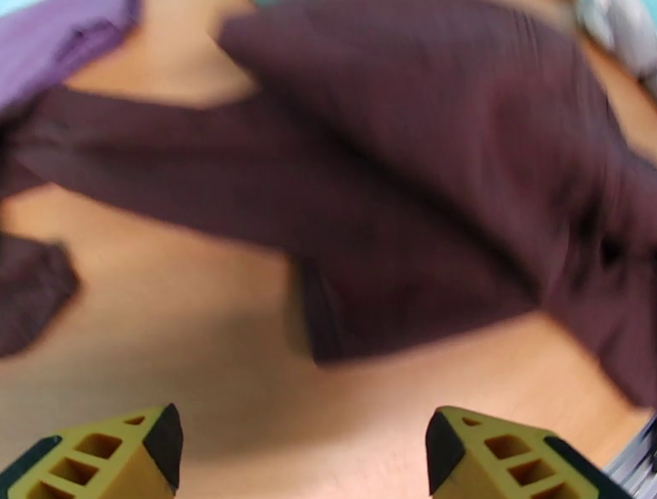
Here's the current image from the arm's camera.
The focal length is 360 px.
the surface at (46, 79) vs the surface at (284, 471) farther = surface at (46, 79)
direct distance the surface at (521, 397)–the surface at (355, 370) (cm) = 10.9
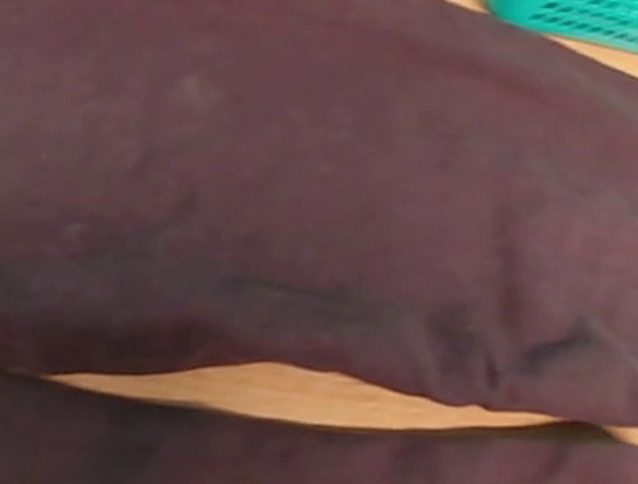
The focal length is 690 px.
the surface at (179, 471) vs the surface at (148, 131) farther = surface at (148, 131)
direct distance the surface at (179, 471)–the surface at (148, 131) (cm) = 12.8
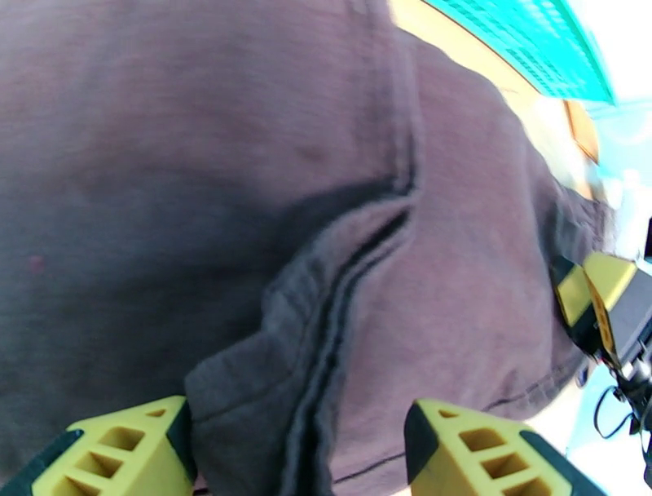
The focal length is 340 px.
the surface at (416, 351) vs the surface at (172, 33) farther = surface at (416, 351)
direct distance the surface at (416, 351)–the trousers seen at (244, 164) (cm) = 10.8
